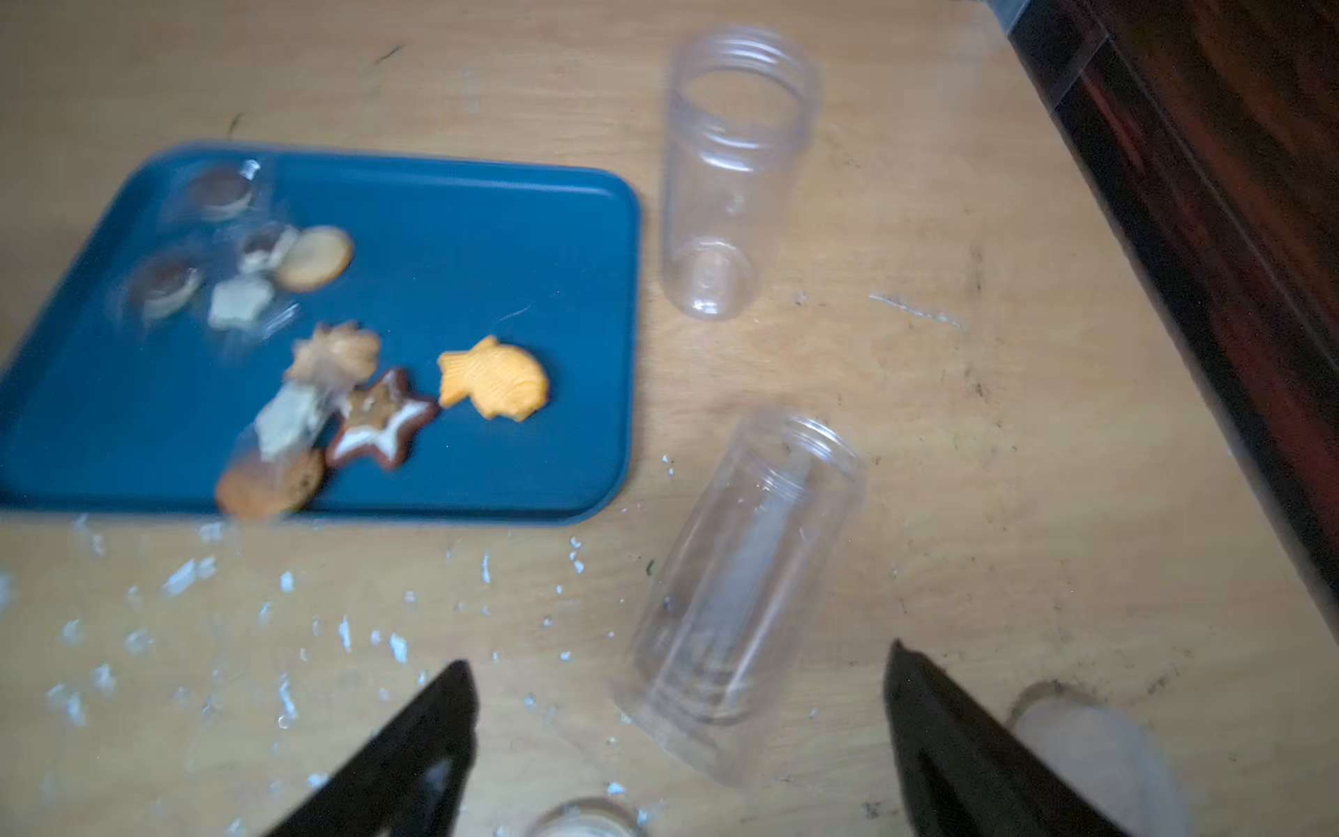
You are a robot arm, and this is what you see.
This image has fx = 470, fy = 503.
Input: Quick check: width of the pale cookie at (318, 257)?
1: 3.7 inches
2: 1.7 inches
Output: 2
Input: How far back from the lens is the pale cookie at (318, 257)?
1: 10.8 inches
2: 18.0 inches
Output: 1
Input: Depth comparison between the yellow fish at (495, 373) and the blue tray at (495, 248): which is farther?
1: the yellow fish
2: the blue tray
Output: 2
